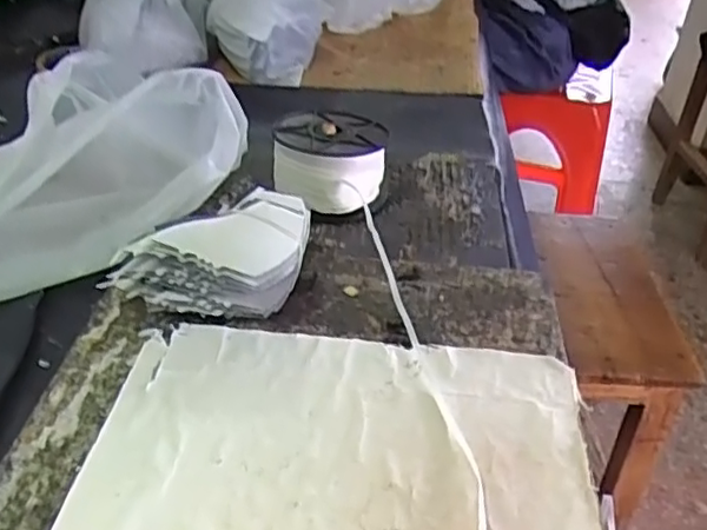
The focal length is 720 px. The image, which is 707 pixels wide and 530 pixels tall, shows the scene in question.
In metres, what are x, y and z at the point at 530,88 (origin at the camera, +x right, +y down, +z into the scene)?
(0.362, -0.359, 1.474)

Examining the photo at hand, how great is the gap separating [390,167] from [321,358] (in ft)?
0.866

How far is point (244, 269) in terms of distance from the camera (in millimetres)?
421

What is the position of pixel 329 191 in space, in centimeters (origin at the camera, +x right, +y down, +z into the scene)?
(-1.9, -5.7, 55.5)

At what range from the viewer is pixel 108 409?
0.395 meters

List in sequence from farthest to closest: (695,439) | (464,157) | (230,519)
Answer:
(695,439), (464,157), (230,519)

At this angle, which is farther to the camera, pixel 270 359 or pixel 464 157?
pixel 464 157

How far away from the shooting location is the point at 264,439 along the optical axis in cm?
37.9

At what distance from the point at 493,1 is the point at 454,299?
40.74 inches

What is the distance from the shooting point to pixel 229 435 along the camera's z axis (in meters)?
0.381

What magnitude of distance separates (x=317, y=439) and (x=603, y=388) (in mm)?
509

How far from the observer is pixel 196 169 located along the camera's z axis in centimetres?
51.7

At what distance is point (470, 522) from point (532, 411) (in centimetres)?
8.6

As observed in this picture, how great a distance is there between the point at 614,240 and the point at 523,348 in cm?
63.5

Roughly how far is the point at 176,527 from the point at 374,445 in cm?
10.6

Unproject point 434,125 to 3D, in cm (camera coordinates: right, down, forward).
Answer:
(8.8, -15.2, 78.9)

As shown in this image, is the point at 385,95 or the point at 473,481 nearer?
the point at 473,481

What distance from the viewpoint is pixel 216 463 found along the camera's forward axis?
1.204 ft

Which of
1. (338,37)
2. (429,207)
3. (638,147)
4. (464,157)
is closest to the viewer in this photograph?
(429,207)

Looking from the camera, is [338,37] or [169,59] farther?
[338,37]

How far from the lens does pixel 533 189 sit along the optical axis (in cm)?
203.7

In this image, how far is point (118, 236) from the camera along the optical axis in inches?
19.87

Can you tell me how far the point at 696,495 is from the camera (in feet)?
4.230
